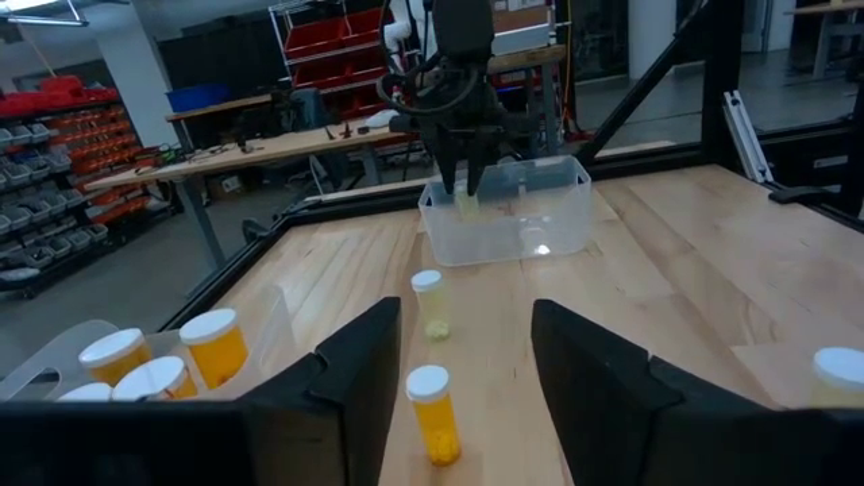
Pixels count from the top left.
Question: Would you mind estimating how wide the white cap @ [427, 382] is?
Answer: ~1.0 inches

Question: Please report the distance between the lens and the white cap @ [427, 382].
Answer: ~10.4 inches

